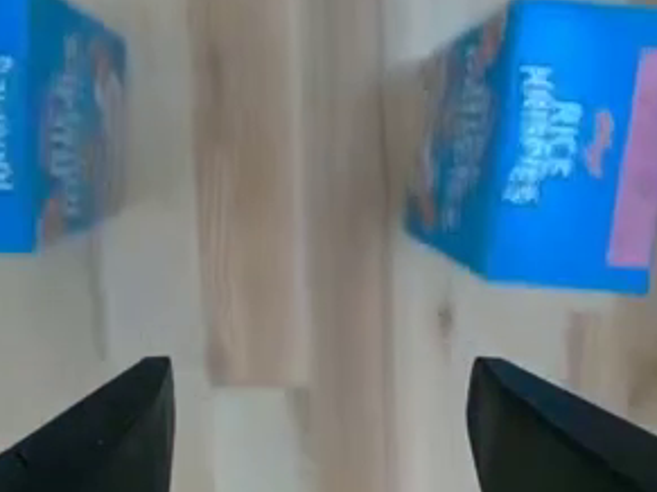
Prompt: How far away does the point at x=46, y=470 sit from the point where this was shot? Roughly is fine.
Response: roughly 3 inches

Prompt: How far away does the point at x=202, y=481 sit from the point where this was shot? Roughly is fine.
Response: roughly 13 inches

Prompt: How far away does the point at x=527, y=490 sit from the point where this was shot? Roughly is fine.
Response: roughly 3 inches

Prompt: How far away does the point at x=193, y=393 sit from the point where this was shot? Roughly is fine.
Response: roughly 12 inches

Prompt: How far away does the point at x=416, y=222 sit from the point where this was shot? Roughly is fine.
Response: roughly 11 inches

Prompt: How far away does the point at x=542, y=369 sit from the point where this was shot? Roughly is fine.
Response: roughly 13 inches

